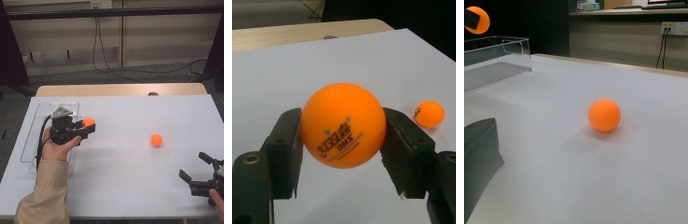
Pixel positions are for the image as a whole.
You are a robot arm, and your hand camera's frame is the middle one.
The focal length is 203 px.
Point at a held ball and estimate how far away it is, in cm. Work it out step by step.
Position in the image: (430, 113)
Opposite edges: (429, 101), (429, 127)
Apparent span = 127 − 101 = 26 px
Actual span ≈ 3.8 cm
Depth = focal length × actual span ÷ apparent span = 203 × 3.8 ÷ 26 = 29.7 cm
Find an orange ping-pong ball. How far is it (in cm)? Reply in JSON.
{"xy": [343, 125], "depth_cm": 6.8}
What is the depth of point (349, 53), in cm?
40.4
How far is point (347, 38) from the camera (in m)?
0.444
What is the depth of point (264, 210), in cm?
4.9
